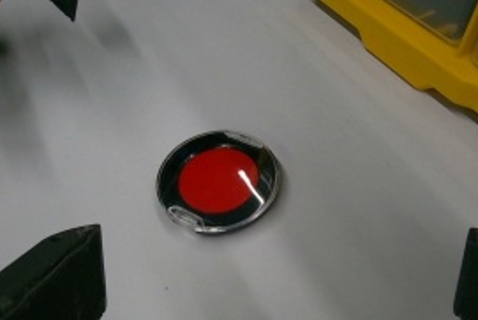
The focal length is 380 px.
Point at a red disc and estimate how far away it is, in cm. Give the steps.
Position in the image: (219, 177)
Opposite edges: (184, 197), (254, 162)
Size in the image = √((254 - 184)² + (197 - 162)²) = 78 px
Real size ≈ 3.9 cm
Distance = focal length · real size / size in the image = 380 · 3.9 / 78 = 19.0 cm
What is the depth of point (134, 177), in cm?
20.8
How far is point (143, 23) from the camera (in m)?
0.286
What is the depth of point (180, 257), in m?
0.179
